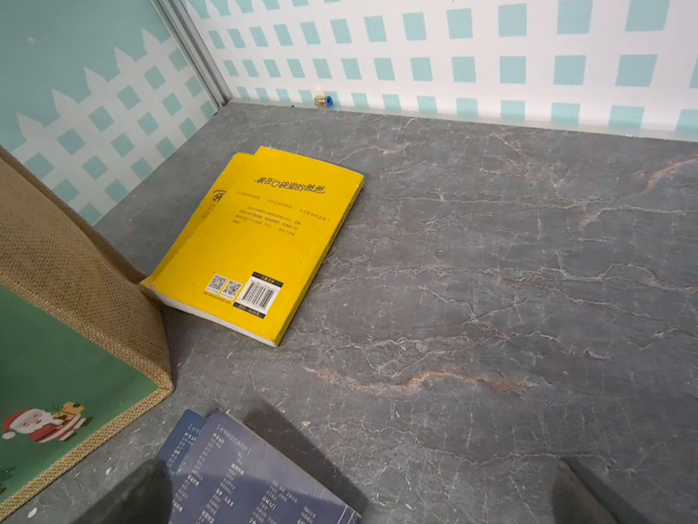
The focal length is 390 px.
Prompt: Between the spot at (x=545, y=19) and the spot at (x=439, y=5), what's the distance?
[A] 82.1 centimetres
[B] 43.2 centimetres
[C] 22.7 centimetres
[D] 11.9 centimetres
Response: D

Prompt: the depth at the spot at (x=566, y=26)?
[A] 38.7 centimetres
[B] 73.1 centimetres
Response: A

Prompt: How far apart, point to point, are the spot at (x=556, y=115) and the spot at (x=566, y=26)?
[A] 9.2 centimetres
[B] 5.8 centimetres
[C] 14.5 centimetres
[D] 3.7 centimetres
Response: A

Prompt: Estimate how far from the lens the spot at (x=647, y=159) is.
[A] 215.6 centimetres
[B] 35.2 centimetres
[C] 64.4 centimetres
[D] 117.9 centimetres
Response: B

